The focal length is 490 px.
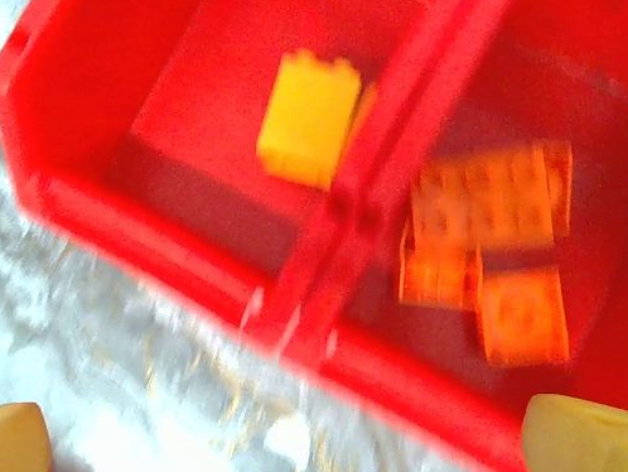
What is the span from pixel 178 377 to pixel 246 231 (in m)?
0.07

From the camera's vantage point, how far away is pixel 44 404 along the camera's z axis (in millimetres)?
215

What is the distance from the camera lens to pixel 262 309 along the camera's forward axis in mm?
168

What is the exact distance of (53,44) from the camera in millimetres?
154

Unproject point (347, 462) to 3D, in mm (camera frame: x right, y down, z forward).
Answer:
(14, 97, 212)

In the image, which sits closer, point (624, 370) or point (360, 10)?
point (624, 370)

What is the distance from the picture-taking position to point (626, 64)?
0.20m

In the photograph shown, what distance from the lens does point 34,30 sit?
0.482 feet

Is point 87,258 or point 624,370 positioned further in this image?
point 87,258

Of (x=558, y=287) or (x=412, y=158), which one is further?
(x=558, y=287)

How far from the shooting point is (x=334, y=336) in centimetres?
17.0

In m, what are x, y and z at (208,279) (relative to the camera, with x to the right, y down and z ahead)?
(-0.038, 0.016, 0.175)

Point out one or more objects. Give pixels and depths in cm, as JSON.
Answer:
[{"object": "yellow brick", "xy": [309, 118], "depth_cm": 18.9}]

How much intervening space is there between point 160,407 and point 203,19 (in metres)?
0.18

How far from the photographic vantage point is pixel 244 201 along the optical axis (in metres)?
0.22

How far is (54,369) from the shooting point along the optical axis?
21.6cm

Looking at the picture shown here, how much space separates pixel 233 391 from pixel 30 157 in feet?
0.41

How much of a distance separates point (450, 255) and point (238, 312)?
3.36 inches
